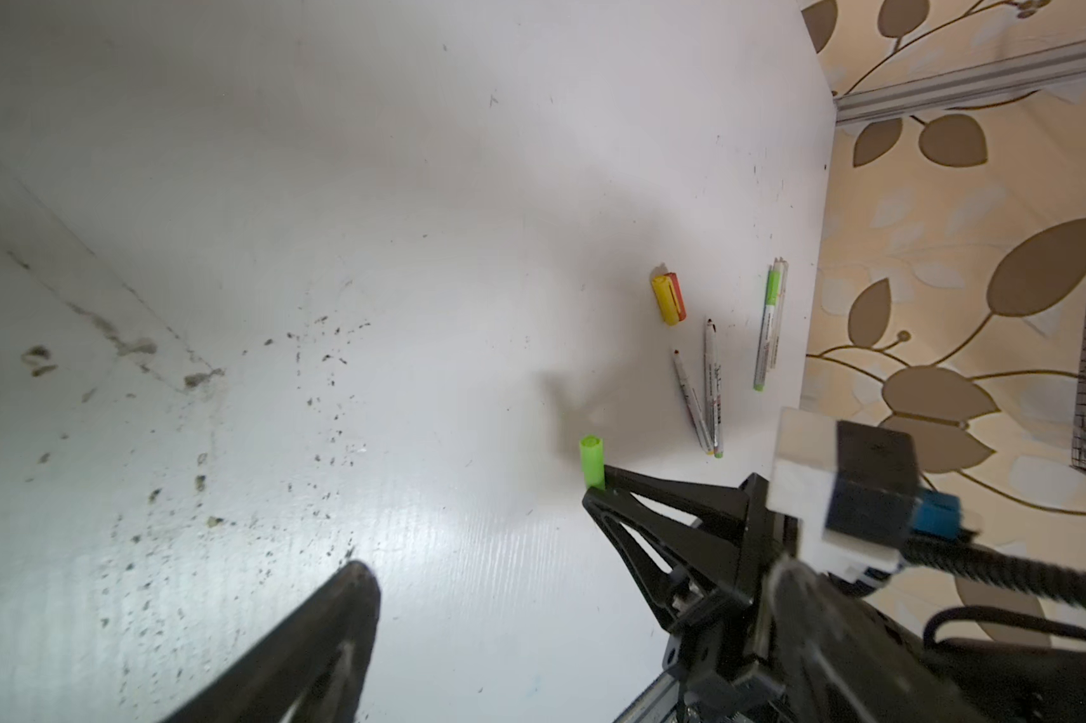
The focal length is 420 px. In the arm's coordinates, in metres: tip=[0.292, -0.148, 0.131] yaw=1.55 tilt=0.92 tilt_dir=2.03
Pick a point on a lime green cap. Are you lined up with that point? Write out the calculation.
Lime green cap: pixel (589, 446)
Going straight down, the gripper lands at: (345, 463)
Error right in the image ≈ 0.103 m
Error up in the image ≈ -0.010 m (as if seen from straight overhead; perspective puts the point's pixel above the landing spot)
Image right, in the arm's axes = (cos(yaw), sin(yaw)) = (cos(1.55), sin(1.55)) = (0.021, 1.000)
Image up, in the arm's axes = (-sin(yaw), cos(yaw)) = (-1.000, 0.021)
Move = error right * image right + error up * image up = 0.103 * (0.021, 1.000) + (-0.010) * (-1.000, 0.021) = (0.012, 0.103) m
New position = tip + move = (0.292, -0.148) + (0.012, 0.103) = (0.304, -0.045) m
Length of the move = sqrt(0.012^2 + 0.103^2) = 0.104 m
Lined up (within 0.02 m)? 0.104 >= 0.02, so no
